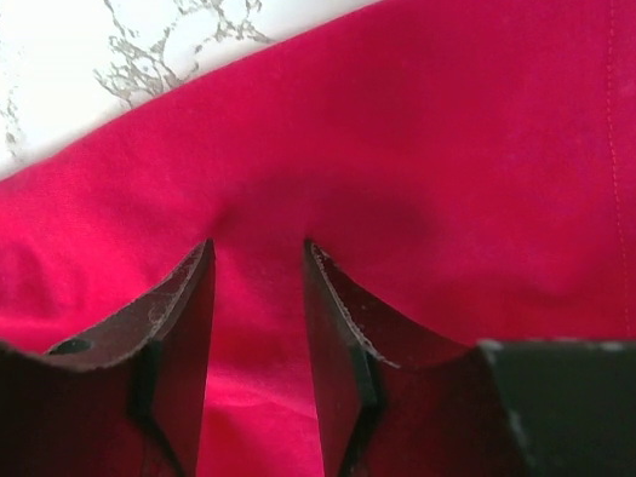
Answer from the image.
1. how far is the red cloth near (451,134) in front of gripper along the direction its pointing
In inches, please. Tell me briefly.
0.5 inches more.
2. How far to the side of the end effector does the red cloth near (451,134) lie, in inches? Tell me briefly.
Around 2.1 inches right.
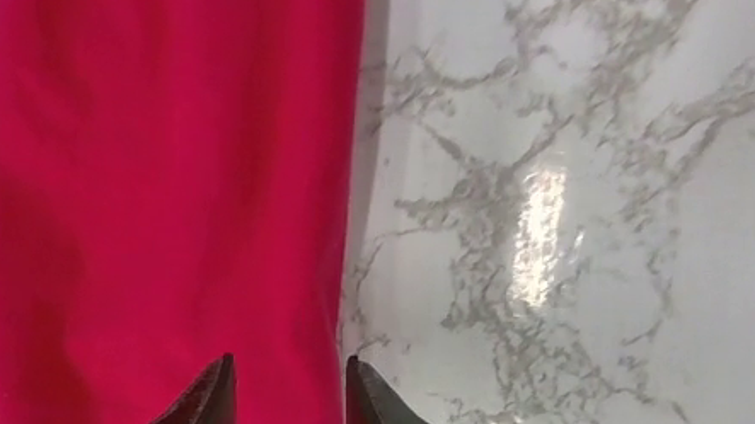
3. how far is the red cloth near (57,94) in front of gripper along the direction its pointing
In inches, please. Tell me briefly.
3.1 inches more.
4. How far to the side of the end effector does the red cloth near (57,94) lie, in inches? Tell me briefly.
Around 2.5 inches left.
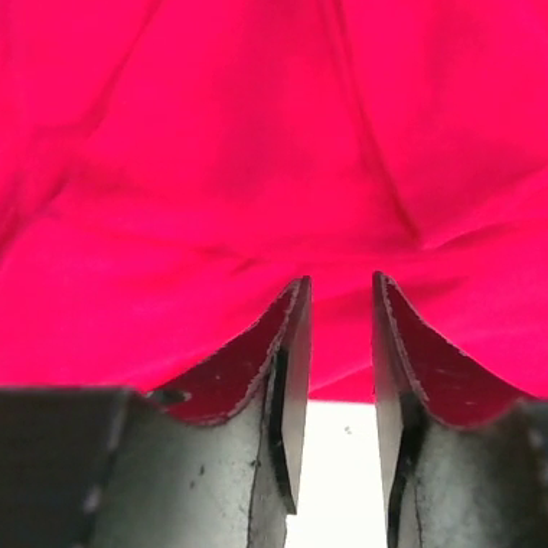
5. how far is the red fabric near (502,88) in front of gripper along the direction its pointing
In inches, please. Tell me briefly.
2.5 inches more.
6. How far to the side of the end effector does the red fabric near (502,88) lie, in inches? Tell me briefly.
Around 2.0 inches right.
